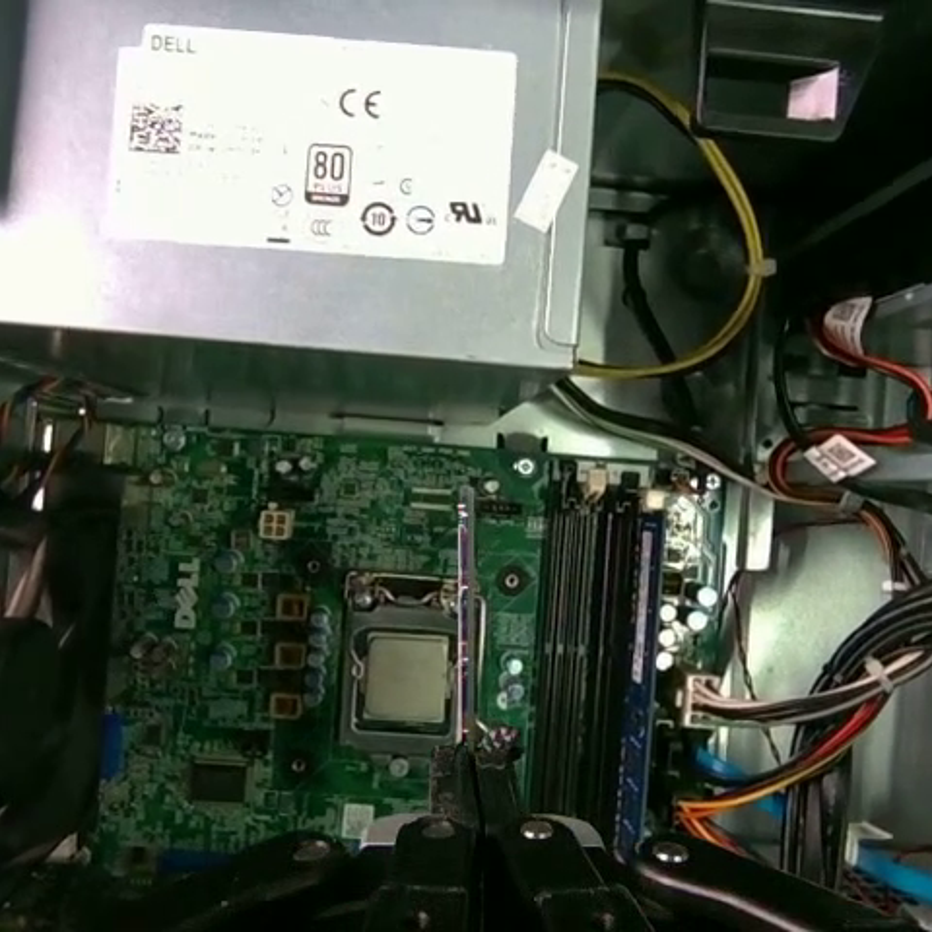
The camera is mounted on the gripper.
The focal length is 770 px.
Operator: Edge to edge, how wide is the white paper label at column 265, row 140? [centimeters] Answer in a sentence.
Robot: The physical width of the white paper label at column 265, row 140 comes out to 4.3 cm.
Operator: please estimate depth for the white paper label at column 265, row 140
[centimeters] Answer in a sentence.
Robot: From the viewpoint of this photo, the white paper label at column 265, row 140 is 14.9 cm away.
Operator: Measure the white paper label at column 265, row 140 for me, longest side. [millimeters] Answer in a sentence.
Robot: A ruler laid along the white paper label at column 265, row 140 would read about 77 mm.
